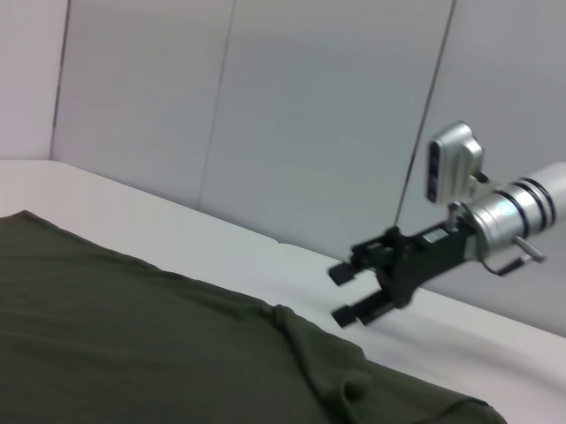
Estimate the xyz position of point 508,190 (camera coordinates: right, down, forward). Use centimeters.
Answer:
(24.2, -2.6, 56.7)

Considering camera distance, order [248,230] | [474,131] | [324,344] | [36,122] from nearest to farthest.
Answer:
[324,344]
[474,131]
[248,230]
[36,122]

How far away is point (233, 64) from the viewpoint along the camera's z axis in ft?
3.25

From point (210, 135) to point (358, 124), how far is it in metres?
0.29

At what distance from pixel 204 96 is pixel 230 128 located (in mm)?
82

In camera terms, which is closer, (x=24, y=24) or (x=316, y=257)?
(x=316, y=257)

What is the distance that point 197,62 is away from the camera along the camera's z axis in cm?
102.0

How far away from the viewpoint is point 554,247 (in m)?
0.79

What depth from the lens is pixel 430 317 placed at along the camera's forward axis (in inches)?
29.01

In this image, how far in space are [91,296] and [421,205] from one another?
1.737ft

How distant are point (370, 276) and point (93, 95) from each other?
687 millimetres

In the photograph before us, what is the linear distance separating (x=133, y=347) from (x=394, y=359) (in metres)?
0.27

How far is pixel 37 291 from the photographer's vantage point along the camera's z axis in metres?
0.55

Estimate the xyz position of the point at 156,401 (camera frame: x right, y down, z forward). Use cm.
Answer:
(-9.1, 14.1, 41.0)

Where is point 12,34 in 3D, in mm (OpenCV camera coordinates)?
(-502, -346, 1035)

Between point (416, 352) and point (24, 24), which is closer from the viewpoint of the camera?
point (416, 352)

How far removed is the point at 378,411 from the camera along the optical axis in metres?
0.46

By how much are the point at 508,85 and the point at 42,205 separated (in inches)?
28.66

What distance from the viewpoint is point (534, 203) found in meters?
0.55

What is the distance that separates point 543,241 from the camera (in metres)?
0.79

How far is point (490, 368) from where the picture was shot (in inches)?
24.01

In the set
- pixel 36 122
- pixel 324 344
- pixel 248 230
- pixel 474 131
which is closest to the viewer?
pixel 324 344
